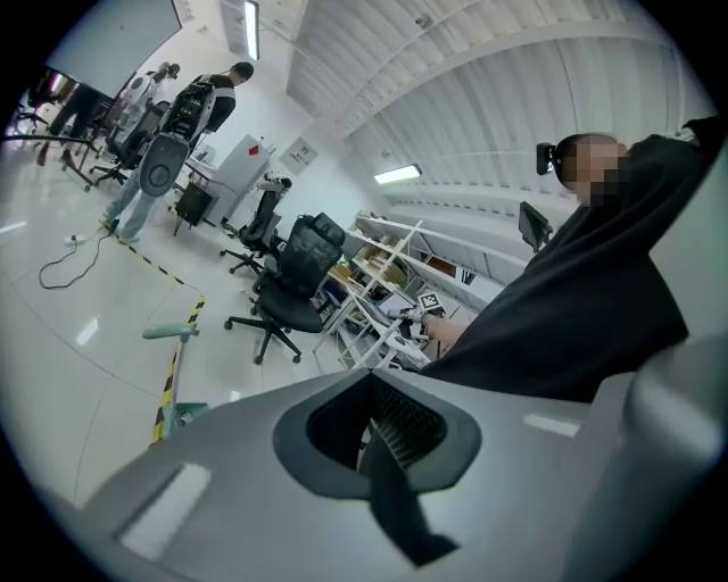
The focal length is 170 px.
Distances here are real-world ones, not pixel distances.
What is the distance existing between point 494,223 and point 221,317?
3416 mm

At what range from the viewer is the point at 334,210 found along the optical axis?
3.450m

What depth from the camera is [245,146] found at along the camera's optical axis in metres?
1.867

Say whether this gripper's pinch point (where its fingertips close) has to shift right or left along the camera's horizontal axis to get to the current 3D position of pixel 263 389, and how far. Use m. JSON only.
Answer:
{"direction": "left", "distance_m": 0.678}

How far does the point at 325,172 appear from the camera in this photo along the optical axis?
118.36 inches

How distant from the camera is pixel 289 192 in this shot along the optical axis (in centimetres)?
285.4

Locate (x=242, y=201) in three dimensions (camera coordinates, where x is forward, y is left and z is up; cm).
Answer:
(254.6, 227.2, 156.7)

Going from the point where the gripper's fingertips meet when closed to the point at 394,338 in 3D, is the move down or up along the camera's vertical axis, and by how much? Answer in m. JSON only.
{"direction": "down", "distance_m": 0.299}

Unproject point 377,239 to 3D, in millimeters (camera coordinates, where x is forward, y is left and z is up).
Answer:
(3194, -193, 915)

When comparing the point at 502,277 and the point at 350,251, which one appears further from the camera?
the point at 350,251

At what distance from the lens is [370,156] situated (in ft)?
10.066

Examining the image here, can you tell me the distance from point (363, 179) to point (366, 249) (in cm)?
188.7

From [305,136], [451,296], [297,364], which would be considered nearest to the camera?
[297,364]

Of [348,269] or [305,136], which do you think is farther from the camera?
[305,136]

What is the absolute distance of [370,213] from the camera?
3.360m

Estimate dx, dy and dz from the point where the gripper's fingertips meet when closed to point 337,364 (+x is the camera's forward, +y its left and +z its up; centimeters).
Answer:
(169.5, 34.0, -81.3)

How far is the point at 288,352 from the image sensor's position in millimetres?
1405

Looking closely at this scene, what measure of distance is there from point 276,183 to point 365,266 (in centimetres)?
166.9

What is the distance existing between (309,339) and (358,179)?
340.6 cm

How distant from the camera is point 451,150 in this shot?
1793 millimetres

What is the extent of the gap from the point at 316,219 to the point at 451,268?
4.117 metres

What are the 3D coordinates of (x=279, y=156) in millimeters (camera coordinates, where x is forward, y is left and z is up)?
(2478, 1601, 2395)

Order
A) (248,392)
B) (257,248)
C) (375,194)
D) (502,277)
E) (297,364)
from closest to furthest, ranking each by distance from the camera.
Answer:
1. (248,392)
2. (297,364)
3. (502,277)
4. (257,248)
5. (375,194)

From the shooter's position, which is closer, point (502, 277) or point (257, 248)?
point (502, 277)

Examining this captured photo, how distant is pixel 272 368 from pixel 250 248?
1485 mm

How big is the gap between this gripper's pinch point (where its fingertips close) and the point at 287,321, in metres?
1.084

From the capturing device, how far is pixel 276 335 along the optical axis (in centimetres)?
131.6
